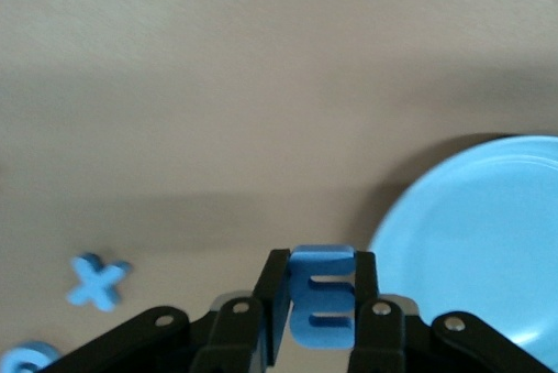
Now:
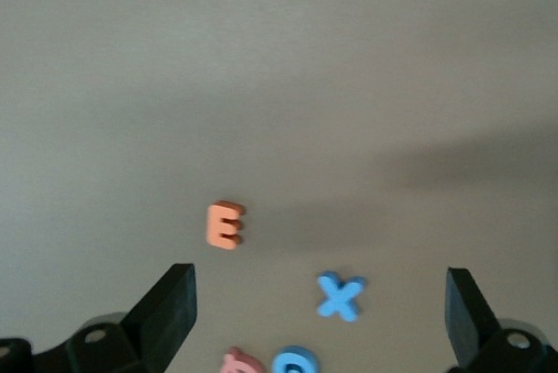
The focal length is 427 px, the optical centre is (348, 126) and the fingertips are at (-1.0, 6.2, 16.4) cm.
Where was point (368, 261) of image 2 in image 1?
[136, 247]
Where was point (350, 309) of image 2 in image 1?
[107, 297]
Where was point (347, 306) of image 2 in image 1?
[104, 293]
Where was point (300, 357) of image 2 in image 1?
[37, 353]
